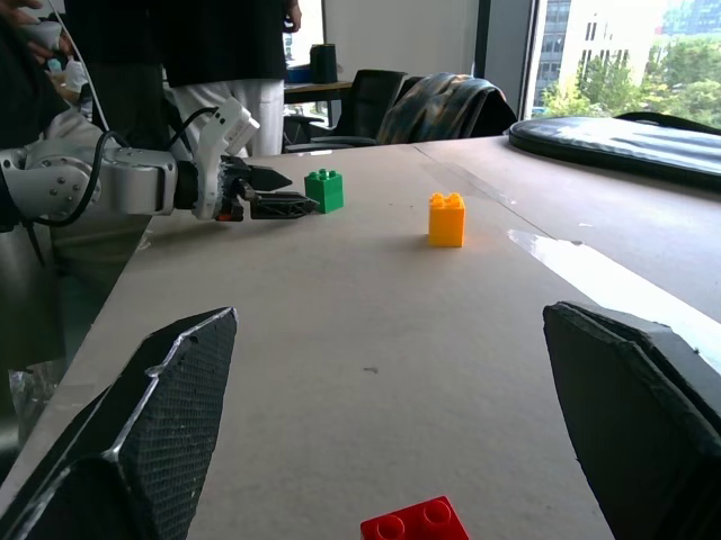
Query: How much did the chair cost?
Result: Can't tell from a photo.
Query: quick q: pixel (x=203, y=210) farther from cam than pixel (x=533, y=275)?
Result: yes
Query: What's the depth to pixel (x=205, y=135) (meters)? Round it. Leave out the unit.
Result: 0.41
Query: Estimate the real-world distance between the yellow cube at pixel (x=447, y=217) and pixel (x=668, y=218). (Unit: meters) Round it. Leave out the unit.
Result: 0.25
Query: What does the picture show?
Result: A gripper's view of a table with a few colourful toy bricks on it, and a robot arm reaching in from the left.
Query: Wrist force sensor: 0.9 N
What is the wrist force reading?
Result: 0.9 N
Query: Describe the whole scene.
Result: Two dark gripper fingers frame a long grey-brown tabletop holding green, yellow and red toy bricks, with a white and silver robot arm at the left by the green one. Behind the table are people standing, black office chairs and a cloth draped over one of them. A window on the right looks out on trees and buildings.
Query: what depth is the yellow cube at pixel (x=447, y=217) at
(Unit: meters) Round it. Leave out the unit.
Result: 0.39
